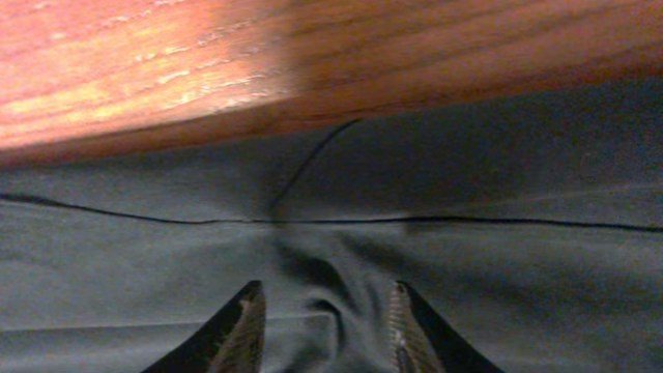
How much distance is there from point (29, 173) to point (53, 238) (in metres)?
0.027

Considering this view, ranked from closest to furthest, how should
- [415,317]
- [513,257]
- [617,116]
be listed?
[415,317]
[617,116]
[513,257]

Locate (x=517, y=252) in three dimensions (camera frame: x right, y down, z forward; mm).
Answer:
(66, 24, 117)

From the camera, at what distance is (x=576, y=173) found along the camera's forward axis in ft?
0.338

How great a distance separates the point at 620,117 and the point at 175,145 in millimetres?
133

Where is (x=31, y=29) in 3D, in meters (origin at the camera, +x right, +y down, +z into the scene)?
(-0.084, -0.044, 0.094)

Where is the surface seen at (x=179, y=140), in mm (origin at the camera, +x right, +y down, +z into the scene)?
(-48, -14, 108)

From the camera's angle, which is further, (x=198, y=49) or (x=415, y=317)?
(x=198, y=49)

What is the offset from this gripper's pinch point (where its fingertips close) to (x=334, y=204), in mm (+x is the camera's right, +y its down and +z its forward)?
(2, -28, 19)

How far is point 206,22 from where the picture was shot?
9.2cm

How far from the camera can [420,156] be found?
0.342 feet

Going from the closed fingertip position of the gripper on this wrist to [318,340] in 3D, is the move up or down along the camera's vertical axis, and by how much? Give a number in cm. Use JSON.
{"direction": "down", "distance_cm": 3.0}

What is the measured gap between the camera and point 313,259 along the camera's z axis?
12.4 centimetres

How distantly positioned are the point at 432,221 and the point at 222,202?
0.073m

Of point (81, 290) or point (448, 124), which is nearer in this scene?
point (448, 124)

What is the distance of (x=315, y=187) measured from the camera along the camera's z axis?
11.1 centimetres

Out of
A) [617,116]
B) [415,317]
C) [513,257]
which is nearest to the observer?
[415,317]

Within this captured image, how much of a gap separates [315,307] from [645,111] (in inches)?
4.81

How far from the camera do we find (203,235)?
0.123 m

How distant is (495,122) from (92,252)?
15.0cm

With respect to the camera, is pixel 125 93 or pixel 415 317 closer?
pixel 415 317

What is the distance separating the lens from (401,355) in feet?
0.276

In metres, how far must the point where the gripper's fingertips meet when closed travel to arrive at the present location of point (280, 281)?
0.038

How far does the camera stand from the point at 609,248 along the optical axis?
0.373 ft

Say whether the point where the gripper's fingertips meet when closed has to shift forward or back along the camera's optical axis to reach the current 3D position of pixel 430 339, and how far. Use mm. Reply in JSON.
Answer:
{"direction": "back", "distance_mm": 32}

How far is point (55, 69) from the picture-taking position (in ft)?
0.326
